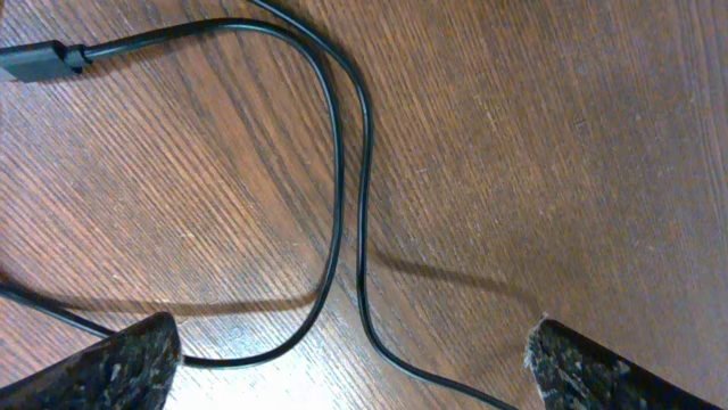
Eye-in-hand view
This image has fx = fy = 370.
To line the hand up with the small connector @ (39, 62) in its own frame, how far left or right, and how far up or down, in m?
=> left by 0.092, up by 0.063
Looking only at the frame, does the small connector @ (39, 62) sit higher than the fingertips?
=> yes
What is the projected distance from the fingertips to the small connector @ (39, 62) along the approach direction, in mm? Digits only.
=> 41
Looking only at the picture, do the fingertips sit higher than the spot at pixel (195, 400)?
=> yes
